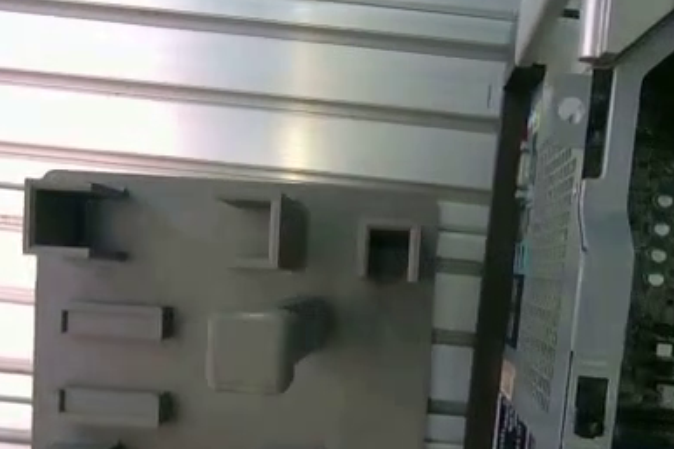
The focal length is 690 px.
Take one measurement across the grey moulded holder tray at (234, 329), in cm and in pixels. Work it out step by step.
Actual size: about 21.6 cm
Edge pixels: (34, 357), (429, 377)
Size in the image = sqrt((429 - 34)^2 + (377 - 357)^2) = 396 px
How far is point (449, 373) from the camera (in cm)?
38.7
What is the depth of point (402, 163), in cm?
38.1
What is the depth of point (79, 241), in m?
0.37
